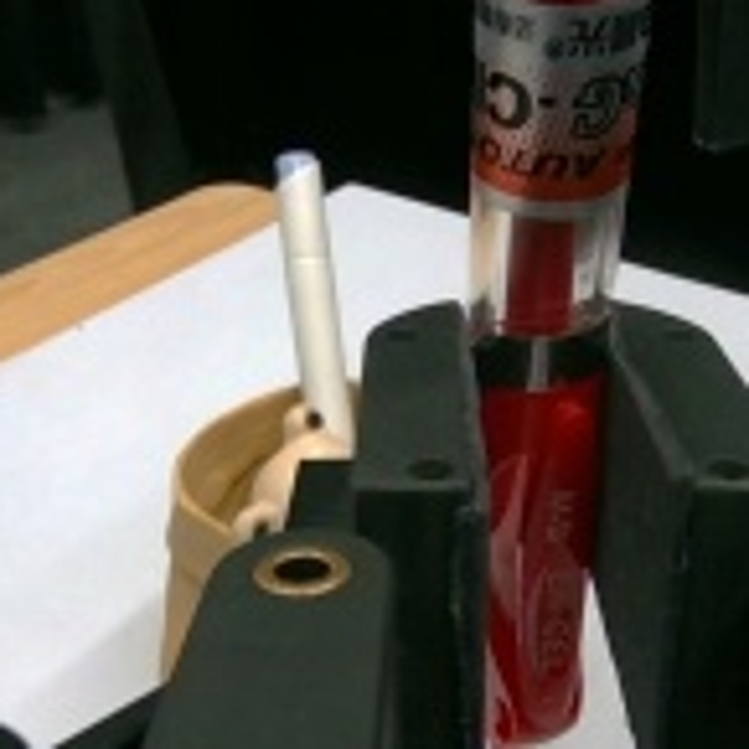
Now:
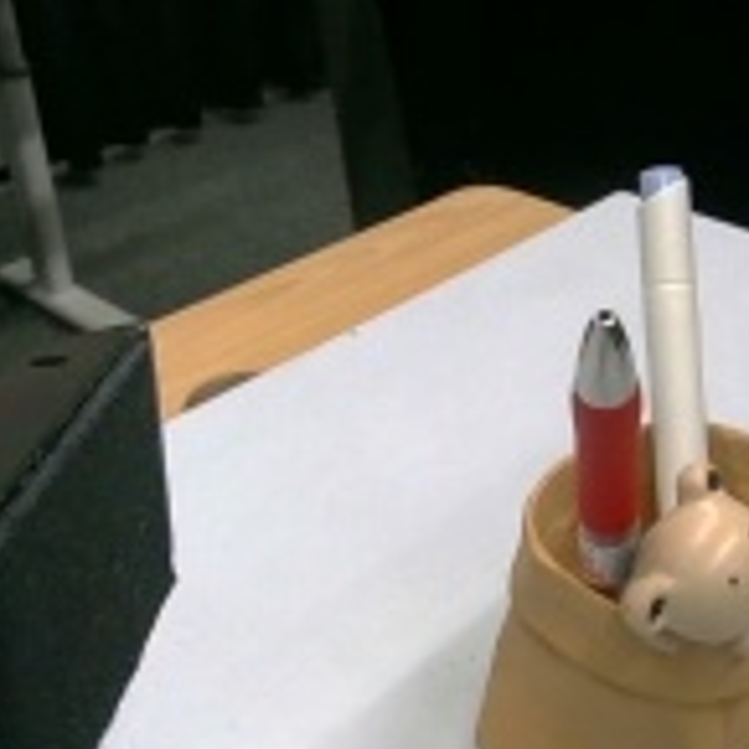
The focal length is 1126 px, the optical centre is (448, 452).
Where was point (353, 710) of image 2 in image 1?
[56, 668]
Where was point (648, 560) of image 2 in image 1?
[257, 492]
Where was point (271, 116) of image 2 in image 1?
[56, 124]
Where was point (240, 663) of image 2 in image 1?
out of view
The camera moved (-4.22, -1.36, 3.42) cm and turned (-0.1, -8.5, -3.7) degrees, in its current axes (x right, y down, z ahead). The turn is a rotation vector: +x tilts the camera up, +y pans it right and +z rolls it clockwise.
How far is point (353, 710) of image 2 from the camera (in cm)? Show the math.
Match in image 1: (56, 668)
Lens distortion: small
Without the rotation = (56, 668) rotated by (0.1, 8.5, 3.7) degrees = (223, 638)
Disparity in x = 223 - 353 = -130 px
Pixels from centre = 223 - 448 = -225 px
Depth = (focal length * move right - pixels from centre * move ahead) / disparity = (1126 * (-4.22) - (-225) * 3.42) / (-130) = (-4751.72 - (-769.5)) / (-130) = -3982.22 / (-130) = 30.6 cm
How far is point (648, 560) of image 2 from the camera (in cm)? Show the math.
Match in image 1: (257, 492)
Lens distortion: small
Without the rotation = (257, 492) rotated by (0.1, 8.5, 3.7) degrees = (424, 483)
Disparity in x = 424 - 648 = -224 px
Pixels from centre = 424 - 448 = -24 px
Depth = (focal length * move right - pixels from centre * move ahead) / disparity = (1126 * (-4.22) - (-24) * 3.42) / (-224) = (-4751.72 - (-82.08)) / (-224) = -4669.64 / (-224) = 20.8 cm
